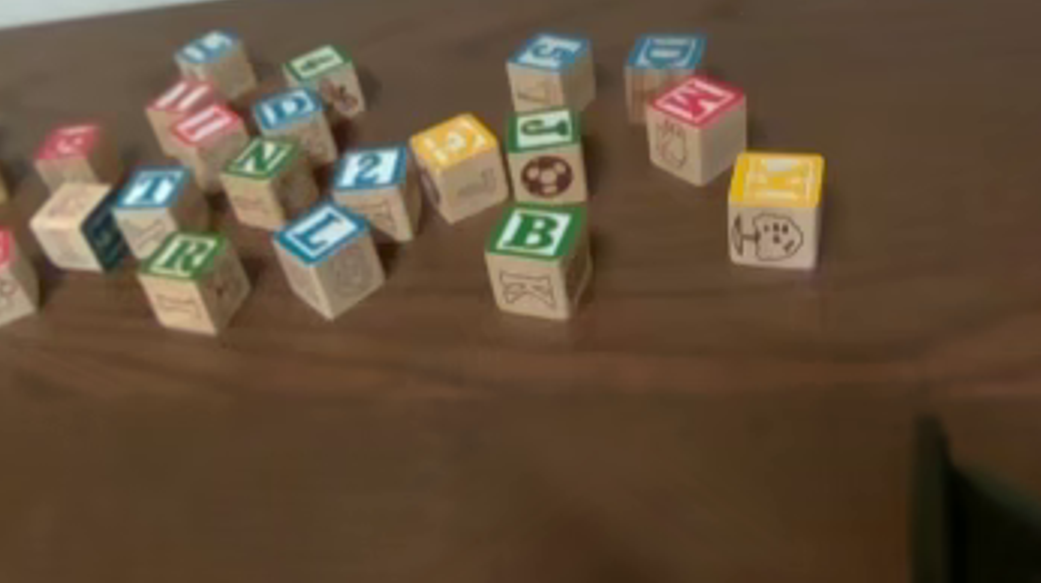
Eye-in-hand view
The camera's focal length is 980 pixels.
- Would the gripper, opening to 2 centimetres, be wide enough for the cube at column 696, row 115?
= no
- Which side of the image should the cube at column 696, row 115 move toward to become horizontally centred?
= left
- How far should the cube at column 696, row 115 move left/right, up/down and forward/back, in the camera's frame, to reach where the yellow block at column 777, row 175 is? Measure in centimeters. Count right and down and forward as positive.
= [1.7, 2.6, -4.0]
